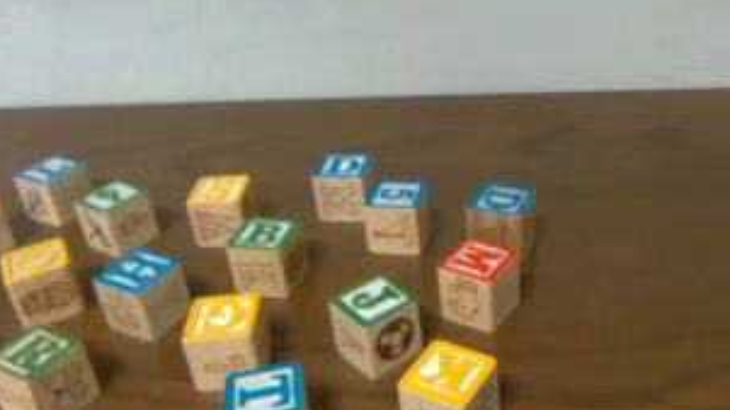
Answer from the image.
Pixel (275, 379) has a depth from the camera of 13in.
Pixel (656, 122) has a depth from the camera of 21in.
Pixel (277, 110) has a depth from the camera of 25in.
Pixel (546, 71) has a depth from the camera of 23in.
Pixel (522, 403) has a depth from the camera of 13in.
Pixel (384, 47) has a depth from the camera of 24in.
